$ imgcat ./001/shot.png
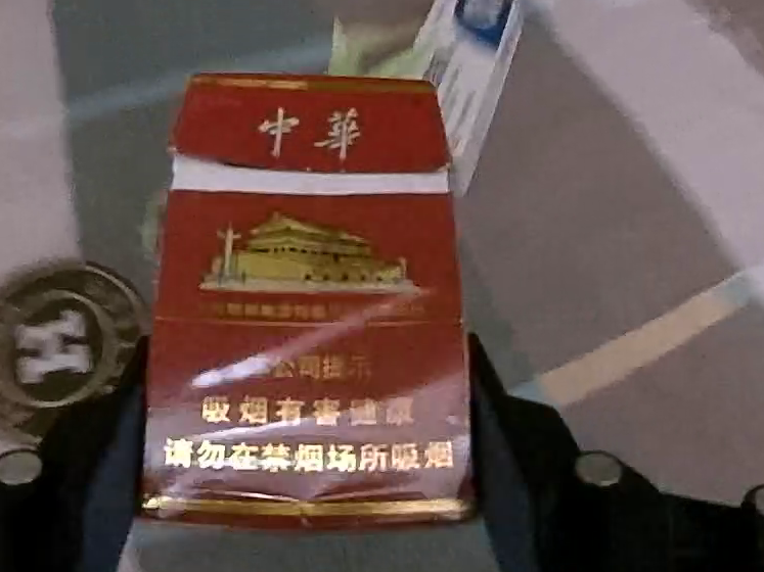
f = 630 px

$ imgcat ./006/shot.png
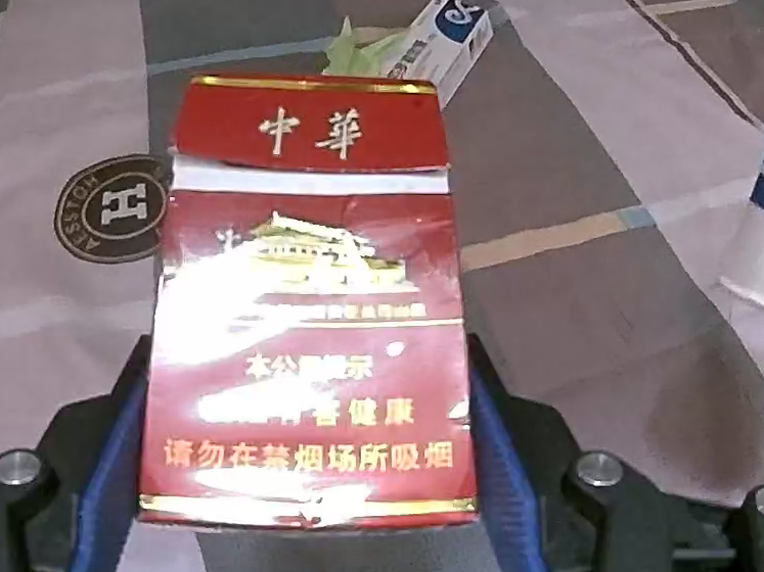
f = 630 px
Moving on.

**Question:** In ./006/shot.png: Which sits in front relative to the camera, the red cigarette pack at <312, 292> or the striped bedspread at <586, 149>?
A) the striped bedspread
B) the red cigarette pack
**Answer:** B

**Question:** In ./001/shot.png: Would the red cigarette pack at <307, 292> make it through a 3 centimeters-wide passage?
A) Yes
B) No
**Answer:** B

